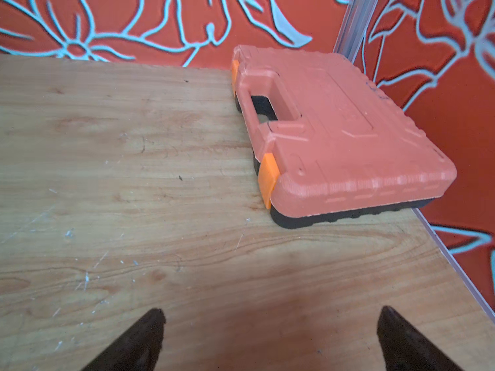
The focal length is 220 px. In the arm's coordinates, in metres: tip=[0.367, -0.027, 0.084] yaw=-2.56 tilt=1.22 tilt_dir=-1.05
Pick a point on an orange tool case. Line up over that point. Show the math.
Orange tool case: pixel (338, 137)
Where the gripper would land: (255, 352)
Gap right in the picture ≈ 0.067 m
Gap up in the picture ≈ 0.160 m
Picture right, in the arm's axes = (cos(yaw), sin(yaw)) = (cos(-2.56), sin(-2.56)) = (-0.836, -0.549)
Picture up, in the arm's axes = (-sin(yaw), cos(yaw)) = (0.549, -0.836)
Move = gap right * picture right + gap up * picture up = 0.067 * (-0.836, -0.549) + 0.160 * (0.549, -0.836) = (0.032, -0.171) m
New position = tip + move = (0.367, -0.027) + (0.032, -0.171) = (0.399, -0.198) m
Distance to move = sqrt(0.032^2 + (-0.171)^2) = 0.174 m
Lined up before the move (within 0.02 m)? 0.174 >= 0.02, so no
